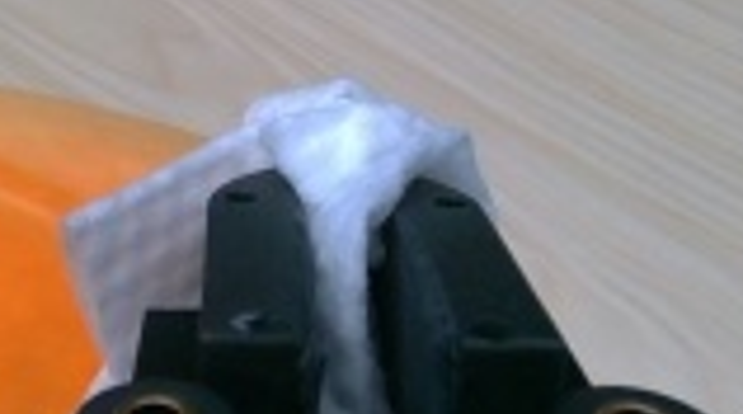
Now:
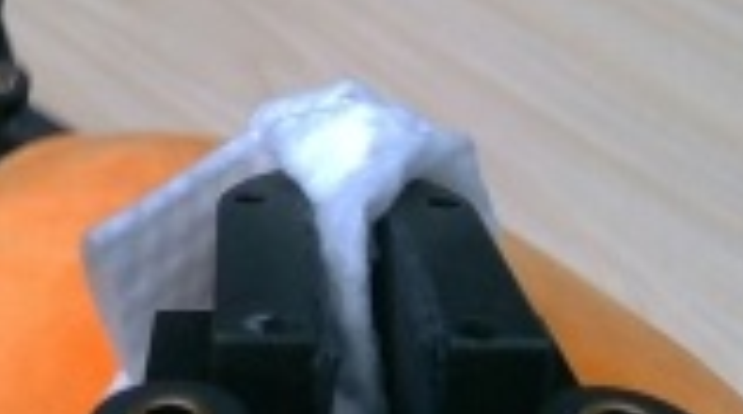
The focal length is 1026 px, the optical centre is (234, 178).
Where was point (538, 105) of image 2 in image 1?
[441, 76]
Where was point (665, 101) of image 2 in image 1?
[569, 68]
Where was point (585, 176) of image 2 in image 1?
[489, 146]
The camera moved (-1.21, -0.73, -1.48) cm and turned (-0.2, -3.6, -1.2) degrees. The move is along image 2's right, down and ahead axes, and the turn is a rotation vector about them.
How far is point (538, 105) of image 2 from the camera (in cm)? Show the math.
Match in image 1: (441, 76)
Lens distortion: small
Without the rotation = (441, 76) rotated by (0.2, 3.6, 1.2) degrees = (511, 76)
Shift in y = 76 - 105 = -29 px
Pixels from centre = 76 - 178 = -102 px
Depth = (focal length · move down - pixels from centre · move ahead) / shift = (1026 · (-0.73) - (-102) · (-1.48)) / (-29) = (-748.98 - 150.96) / (-29) = -899.94 / (-29) = 31.0 cm
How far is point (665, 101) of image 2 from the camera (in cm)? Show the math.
Match in image 1: (569, 68)
Lens distortion: small
Without the rotation = (569, 68) rotated by (0.2, 3.6, 1.2) degrees = (644, 70)
Shift in y = 70 - 101 = -31 px
Pixels from centre = 70 - 178 = -108 px
Depth = (focal length · move down - pixels from centre · move ahead) / shift = (1026 · (-0.73) - (-108) · (-1.48)) / (-31) = (-748.98 - 159.84) / (-31) = -908.82 / (-31) = 29.3 cm
